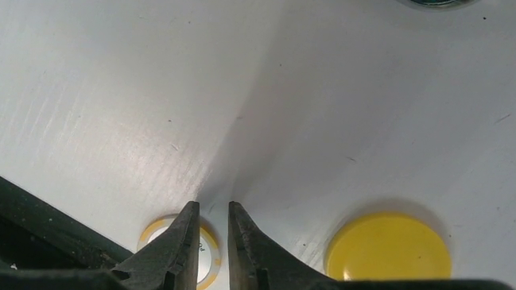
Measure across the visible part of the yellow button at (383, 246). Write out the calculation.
Real size ≈ 4.6 cm
Edges: (328, 247), (445, 245)
Apparent size = √((445 − 328)² + (247 − 245)²) = 117 px
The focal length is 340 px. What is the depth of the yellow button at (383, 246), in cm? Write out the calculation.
Distance = focal length × real size / apparent size = 340 × 4.6 / 117 = 13.4 cm
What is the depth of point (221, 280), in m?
0.163
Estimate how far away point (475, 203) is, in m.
0.136
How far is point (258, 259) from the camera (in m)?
0.084
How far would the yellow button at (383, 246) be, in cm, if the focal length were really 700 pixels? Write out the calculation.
Distance = focal length × real size / apparent size = 700 × 4.6 / 117 = 27.5 cm
